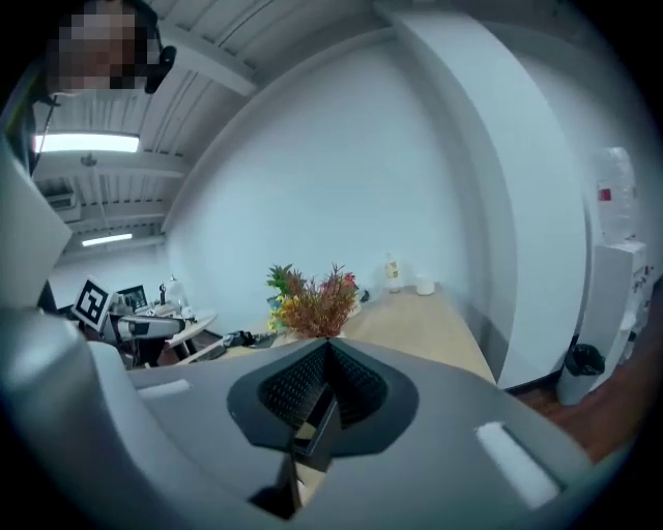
the spot at pixel (244, 130) depth estimate	1.123 m
depth of the spot at pixel (205, 190)	1.463 m
Euclidean the spot at pixel (435, 267)–the spot at pixel (375, 247)	0.375 m
distance camera to the spot at pixel (375, 247)	0.930 m
the spot at pixel (327, 138) distance from viewpoint	0.893 m
